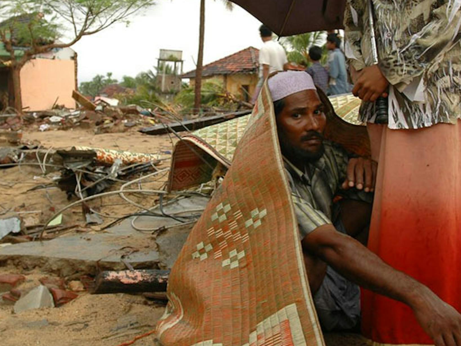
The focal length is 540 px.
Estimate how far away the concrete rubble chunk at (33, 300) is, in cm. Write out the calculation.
Edge pixels: (13, 307), (53, 300)
True size ≈ 25.4 cm
Apparent size = √((53 - 13)² + (307 - 300)²) = 41 px
Distance = focal length × true size / apparent size = 540 × 25.4 / 41 = 334.5 cm
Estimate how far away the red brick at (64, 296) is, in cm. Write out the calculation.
Edge pixels: (50, 294), (78, 294)
True size ≈ 17.0 cm
Apparent size = 78 - 50 = 28 px
Distance = focal length × true size / apparent size = 540 × 17.0 / 28 = 327.9 cm
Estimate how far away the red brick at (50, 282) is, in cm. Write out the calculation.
Edge pixels: (39, 281), (65, 282)
True size ≈ 17.5 cm
Apparent size = √((65 - 39)² + (282 - 281)²) = 26 px
Distance = focal length × true size / apparent size = 540 × 17.5 / 26 = 363.5 cm
